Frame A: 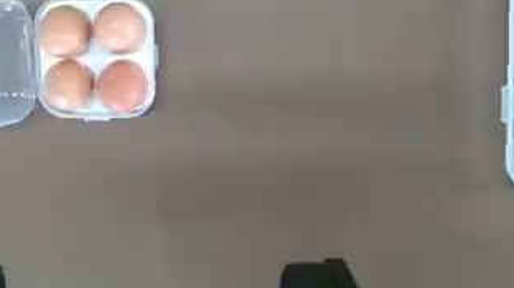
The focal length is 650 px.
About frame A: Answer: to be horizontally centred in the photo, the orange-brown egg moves right.
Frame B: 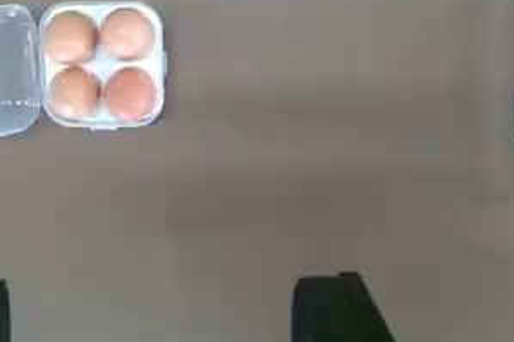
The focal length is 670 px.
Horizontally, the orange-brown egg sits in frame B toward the left.
